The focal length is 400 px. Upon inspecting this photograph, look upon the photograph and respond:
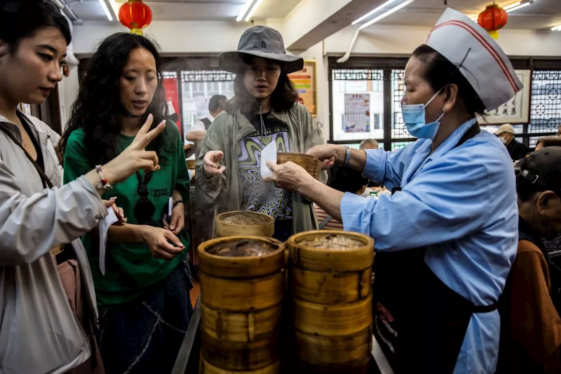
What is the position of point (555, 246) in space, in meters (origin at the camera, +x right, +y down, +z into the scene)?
(1.59, 0.34, 2.36)

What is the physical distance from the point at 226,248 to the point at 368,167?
117 cm

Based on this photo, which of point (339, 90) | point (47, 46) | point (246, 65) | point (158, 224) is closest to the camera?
point (47, 46)

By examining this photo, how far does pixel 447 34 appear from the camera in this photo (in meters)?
1.47

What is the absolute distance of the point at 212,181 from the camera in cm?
207

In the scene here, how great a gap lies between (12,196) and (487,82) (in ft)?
5.16

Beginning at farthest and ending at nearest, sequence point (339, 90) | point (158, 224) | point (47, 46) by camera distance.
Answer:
point (339, 90) > point (158, 224) > point (47, 46)

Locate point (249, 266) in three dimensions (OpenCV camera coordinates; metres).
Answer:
(-0.08, 0.21, 1.03)

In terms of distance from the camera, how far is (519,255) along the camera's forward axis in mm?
1579

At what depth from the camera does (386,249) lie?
4.30 ft

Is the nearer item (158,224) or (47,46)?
(47,46)

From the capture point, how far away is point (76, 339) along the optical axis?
132 centimetres

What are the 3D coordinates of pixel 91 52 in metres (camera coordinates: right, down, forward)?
(-0.98, -0.70, 2.06)

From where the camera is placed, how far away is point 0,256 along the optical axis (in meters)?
1.06

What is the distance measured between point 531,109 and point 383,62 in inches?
154

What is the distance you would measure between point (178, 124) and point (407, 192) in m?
7.30

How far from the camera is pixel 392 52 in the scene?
8.79 meters

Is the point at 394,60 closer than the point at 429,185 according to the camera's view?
No

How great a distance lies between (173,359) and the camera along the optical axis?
6.45 ft

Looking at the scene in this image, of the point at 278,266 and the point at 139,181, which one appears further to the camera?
the point at 139,181

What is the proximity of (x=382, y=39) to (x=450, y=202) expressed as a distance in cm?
821

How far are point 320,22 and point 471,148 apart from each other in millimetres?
5401

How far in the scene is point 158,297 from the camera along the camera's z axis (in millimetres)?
1865
